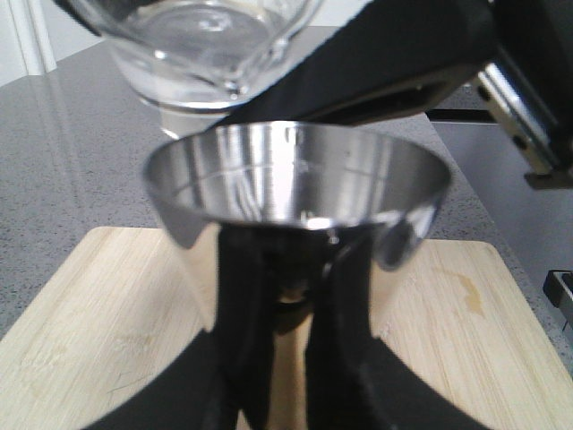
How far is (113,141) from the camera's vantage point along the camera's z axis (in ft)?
1.63

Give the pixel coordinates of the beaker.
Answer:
(196, 44)

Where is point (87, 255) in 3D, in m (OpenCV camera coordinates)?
(-0.127, 0.037, 0.284)

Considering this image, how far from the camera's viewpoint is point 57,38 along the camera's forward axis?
32.56 inches

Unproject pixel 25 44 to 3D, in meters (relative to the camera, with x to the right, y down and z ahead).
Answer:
(-0.419, -0.244, 0.714)

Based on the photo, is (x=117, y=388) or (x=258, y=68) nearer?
(x=258, y=68)

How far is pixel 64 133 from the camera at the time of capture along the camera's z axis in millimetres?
520

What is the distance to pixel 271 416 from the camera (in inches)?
3.38

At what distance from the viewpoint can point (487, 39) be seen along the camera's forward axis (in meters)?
0.08

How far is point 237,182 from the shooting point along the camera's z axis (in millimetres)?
121

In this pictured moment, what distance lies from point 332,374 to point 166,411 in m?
0.03

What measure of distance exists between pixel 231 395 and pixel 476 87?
0.09 m

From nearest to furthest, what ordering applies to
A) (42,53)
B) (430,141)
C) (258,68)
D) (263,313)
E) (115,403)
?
(263,313)
(258,68)
(115,403)
(430,141)
(42,53)

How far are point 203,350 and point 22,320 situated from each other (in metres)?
0.20

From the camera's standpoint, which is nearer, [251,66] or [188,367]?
[188,367]

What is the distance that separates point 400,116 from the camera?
4.89 inches

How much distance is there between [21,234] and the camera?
0.34m

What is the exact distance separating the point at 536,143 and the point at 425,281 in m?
0.17
